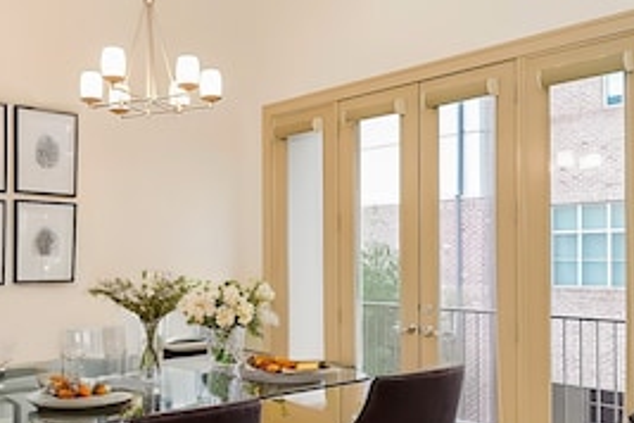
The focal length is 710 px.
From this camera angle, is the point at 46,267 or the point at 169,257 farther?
the point at 169,257

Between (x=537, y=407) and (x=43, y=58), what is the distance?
10.9 feet

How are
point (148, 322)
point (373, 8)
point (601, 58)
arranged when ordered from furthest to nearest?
point (373, 8) > point (601, 58) > point (148, 322)

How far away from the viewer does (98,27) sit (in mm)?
4390

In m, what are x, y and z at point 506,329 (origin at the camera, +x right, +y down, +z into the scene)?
(0.96, 0.63, 3.84)

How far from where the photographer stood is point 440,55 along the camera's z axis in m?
4.20

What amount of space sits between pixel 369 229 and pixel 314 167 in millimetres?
653

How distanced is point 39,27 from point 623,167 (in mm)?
3197

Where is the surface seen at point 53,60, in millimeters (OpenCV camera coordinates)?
(-1571, -886, 4135)

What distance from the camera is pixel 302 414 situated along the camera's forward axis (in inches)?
192

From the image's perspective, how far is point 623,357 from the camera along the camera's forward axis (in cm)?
351

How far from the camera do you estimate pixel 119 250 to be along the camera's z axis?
437 cm

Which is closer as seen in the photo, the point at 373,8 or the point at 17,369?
the point at 17,369

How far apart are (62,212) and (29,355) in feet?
2.80

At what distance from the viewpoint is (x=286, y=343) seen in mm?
4927

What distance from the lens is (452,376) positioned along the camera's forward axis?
2.42 meters

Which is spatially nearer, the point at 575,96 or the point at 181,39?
the point at 575,96

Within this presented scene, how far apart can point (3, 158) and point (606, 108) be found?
3.10 meters

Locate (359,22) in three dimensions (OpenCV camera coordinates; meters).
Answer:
(0.23, -1.15, 4.64)

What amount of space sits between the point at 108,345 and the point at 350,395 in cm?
230

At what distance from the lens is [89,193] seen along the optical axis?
167 inches

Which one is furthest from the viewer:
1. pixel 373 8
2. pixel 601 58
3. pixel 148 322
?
pixel 373 8

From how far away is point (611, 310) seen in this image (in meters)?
3.57
